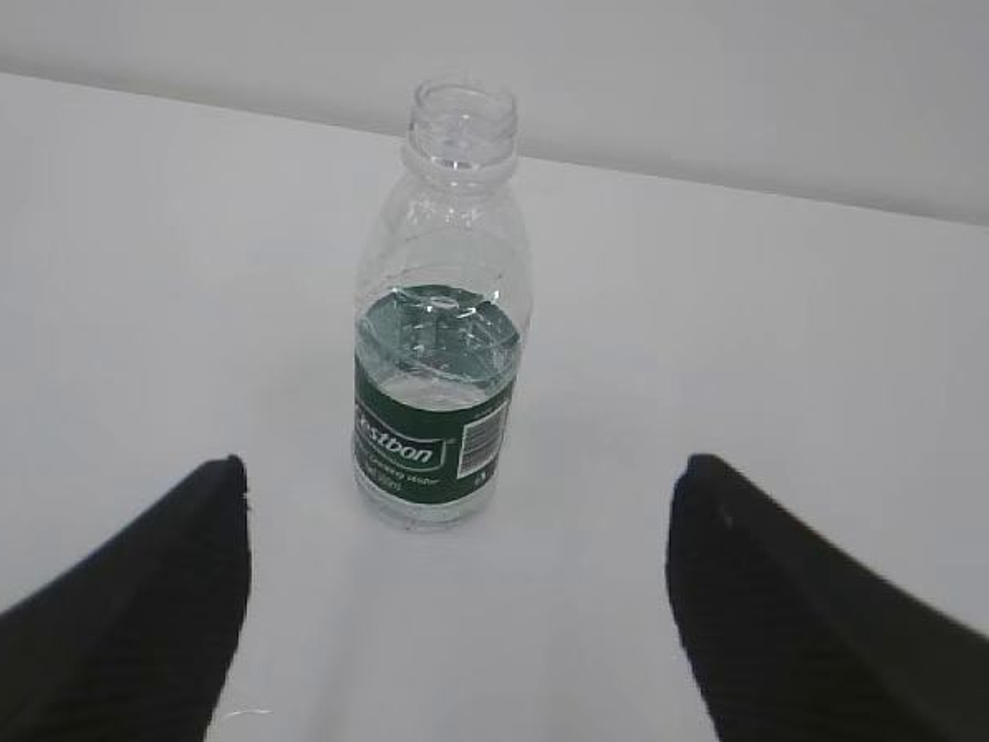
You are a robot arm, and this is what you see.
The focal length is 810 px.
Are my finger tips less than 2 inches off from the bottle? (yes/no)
no
